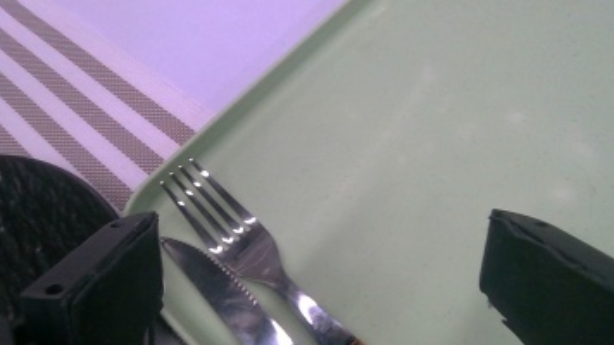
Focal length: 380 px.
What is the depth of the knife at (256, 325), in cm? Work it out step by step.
Physical size ≈ 1.4 cm
Edges: (240, 339), (268, 316)
Size in pixels = √((268 − 240)² + (339 − 316)²) = 36 px
Distance = focal length × physical size / size in pixels = 380 × 1.4 / 36 = 14.8 cm
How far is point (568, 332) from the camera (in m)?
0.07
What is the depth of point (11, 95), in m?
0.23
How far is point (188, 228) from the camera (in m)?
0.17
